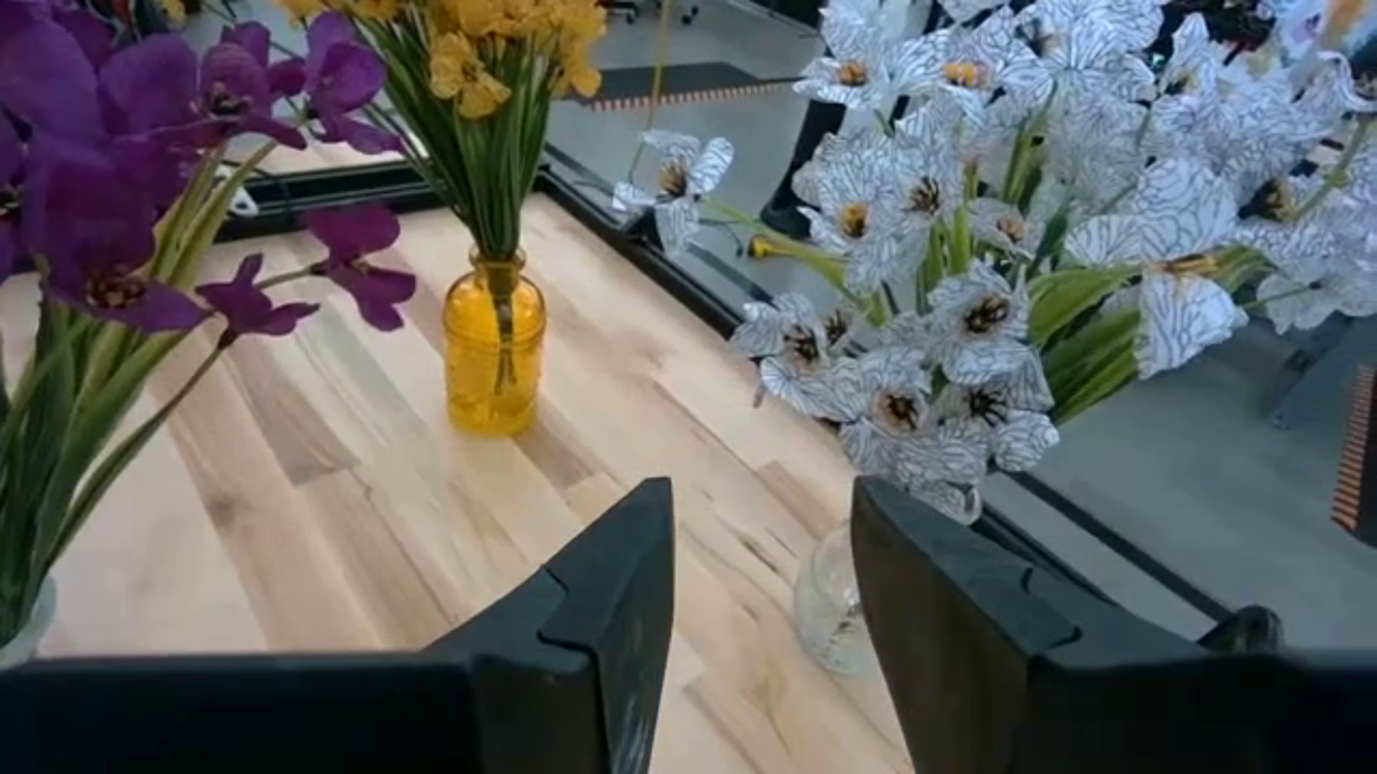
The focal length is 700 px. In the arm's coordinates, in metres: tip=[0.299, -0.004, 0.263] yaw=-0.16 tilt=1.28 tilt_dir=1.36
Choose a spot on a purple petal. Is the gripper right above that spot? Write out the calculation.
Purple petal: at (46, 104)
Going straight down, the gripper lands: below the picture
Offset right in the picture ≈ -0.156 m
Offset up in the picture ≈ 0.079 m
Picture right, in the arm's axes = (cos(yaw), sin(yaw)) = (cos(-0.16), sin(-0.16)) = (0.987, -0.159)
Picture up, in the arm's axes = (-sin(yaw), cos(yaw)) = (0.159, 0.987)
Move = offset right × picture right + offset up × picture up = -0.156 × (0.987, -0.159) + 0.079 × (0.159, 0.987) = (-0.141, 0.103) m
Target = tip + move = (0.299, -0.004) + (-0.141, 0.103) = (0.158, 0.099) m
Length of the move = √((-0.141)² + 0.103²) = 0.175 m
Lined up (within 0.02 m)? 0.175 ≥ 0.02, so no
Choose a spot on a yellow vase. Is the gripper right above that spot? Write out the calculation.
Yellow vase: at (495, 297)
Going straight down, the gripper lands: below the picture
Offset right in the picture ≈ -0.113 m
Offset up in the picture ≈ 0.314 m
Picture right, in the arm's axes = (cos(yaw), sin(yaw)) = (cos(-0.16), sin(-0.16)) = (0.987, -0.159)
Picture up, in the arm's axes = (-sin(yaw), cos(yaw)) = (0.159, 0.987)
Move = offset right × picture right + offset up × picture up = -0.113 × (0.987, -0.159) + 0.314 × (0.159, 0.987) = (-0.062, 0.328) m
Target = tip + move = (0.299, -0.004) + (-0.062, 0.328) = (0.237, 0.324) m
Length of the move = √((-0.062)² + 0.328²) = 0.334 m
Lined up (within 0.02 m)? 0.334 ≥ 0.02, so no
